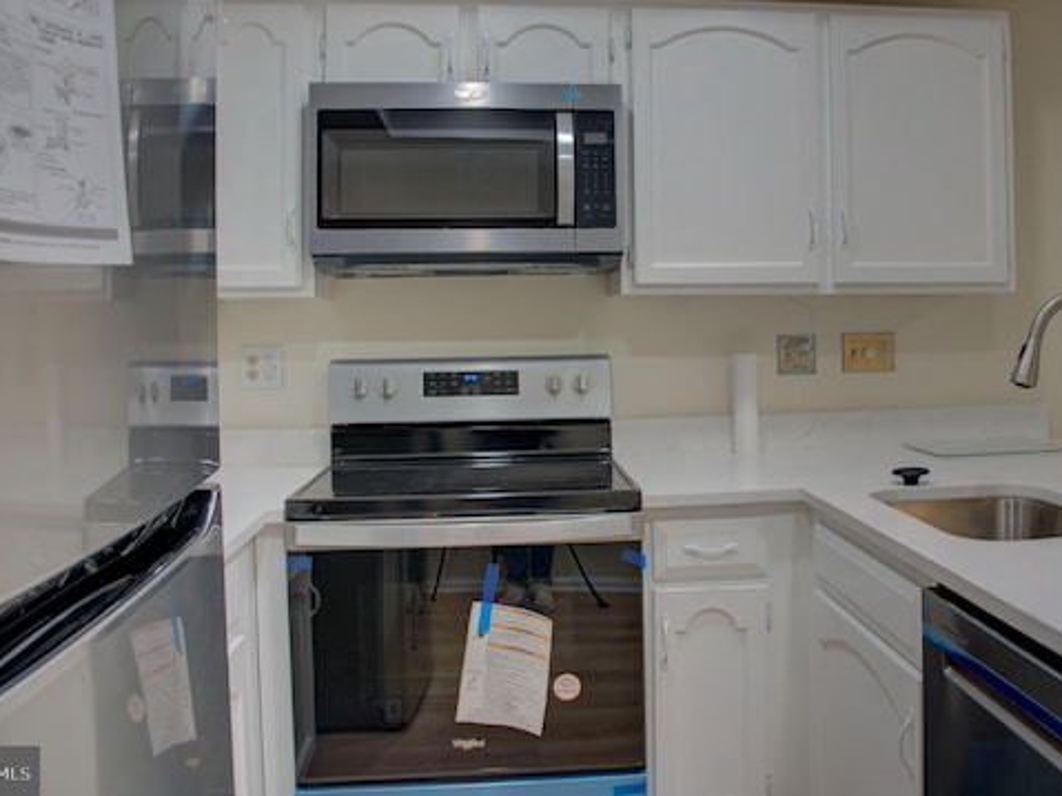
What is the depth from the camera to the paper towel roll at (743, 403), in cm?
197.9
